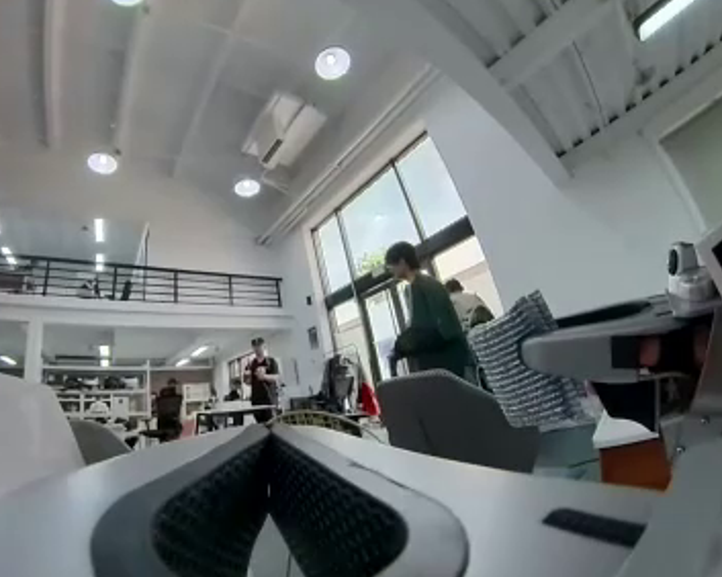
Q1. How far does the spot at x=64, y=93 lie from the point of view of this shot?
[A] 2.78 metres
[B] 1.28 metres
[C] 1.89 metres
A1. [A] 2.78 metres

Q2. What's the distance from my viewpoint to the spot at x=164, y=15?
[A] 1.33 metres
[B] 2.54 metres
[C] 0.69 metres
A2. [B] 2.54 metres

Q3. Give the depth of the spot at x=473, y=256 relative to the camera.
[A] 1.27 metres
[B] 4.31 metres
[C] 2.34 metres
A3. [B] 4.31 metres

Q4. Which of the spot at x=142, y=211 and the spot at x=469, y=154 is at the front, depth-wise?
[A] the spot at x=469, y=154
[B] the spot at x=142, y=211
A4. [A] the spot at x=469, y=154

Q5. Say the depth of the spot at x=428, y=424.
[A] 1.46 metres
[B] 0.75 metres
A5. [B] 0.75 metres

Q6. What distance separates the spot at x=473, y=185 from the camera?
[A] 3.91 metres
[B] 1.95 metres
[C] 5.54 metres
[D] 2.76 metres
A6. [A] 3.91 metres

